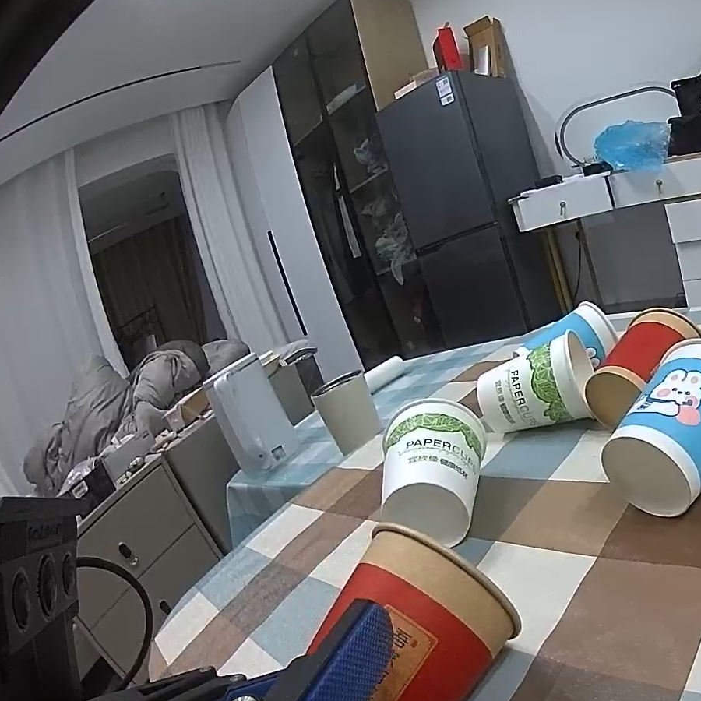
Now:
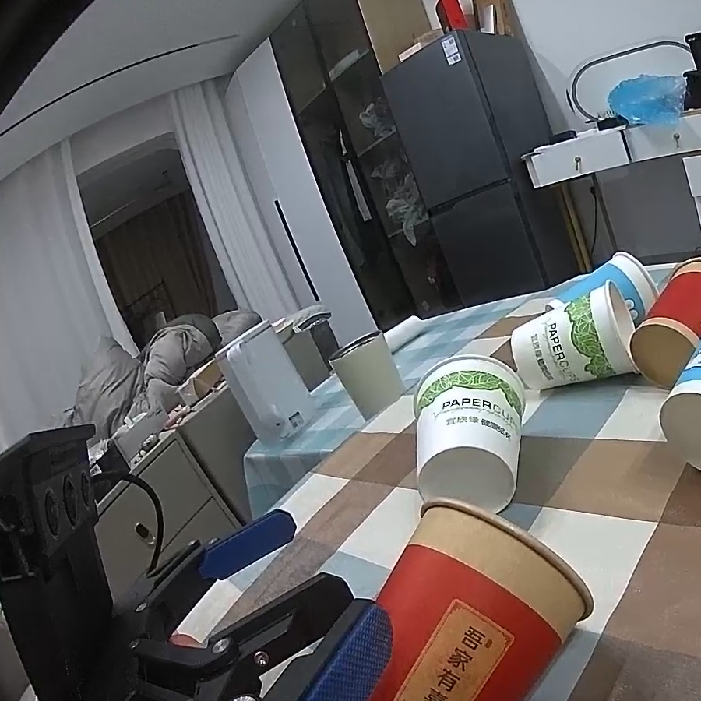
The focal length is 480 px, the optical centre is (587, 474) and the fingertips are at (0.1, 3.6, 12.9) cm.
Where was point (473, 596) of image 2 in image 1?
[413, 610]
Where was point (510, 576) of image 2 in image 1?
[446, 595]
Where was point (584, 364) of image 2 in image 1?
[543, 409]
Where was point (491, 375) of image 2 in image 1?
[454, 418]
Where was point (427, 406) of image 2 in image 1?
[393, 444]
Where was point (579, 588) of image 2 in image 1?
[507, 609]
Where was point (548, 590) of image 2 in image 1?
[480, 609]
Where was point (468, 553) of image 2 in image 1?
[409, 572]
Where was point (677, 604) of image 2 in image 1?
[608, 630]
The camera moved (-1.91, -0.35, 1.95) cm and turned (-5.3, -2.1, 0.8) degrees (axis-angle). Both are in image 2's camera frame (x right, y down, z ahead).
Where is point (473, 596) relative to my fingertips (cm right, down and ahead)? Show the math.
In image 1: (413, 610)
Lens distortion: too large to triangulate
Depth by eye ≈ 13.6 cm
Right of the camera ≈ -3.4 cm
Down from the camera ≈ 3.6 cm
From the fingertips = (right, down, depth) − fingertips = (-3.4, 3.6, 13.6) − (0.1, 3.6, 12.9) = (-3.5, 0.0, 0.7) cm
Between the fingers? maybe
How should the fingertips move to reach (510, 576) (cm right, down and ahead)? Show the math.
In image 1: (446, 595)
Lens distortion: too large to triangulate
Depth by eye ≈ 14.2 cm
Right of the camera = (x − centre x) × depth / focal length = (510 − 587) × 14.2 / 480 = -2.3 cm
Down from the camera = (y − centre y) × depth / focal length = (576 − 474) × 14.2 / 480 = 3.0 cm
From the fingertips = (right, down, depth) − fingertips = (-2.3, 3.0, 14.2) − (0.1, 3.6, 12.9) = (-2.4, -0.6, 1.3) cm
Between the fingers? maybe
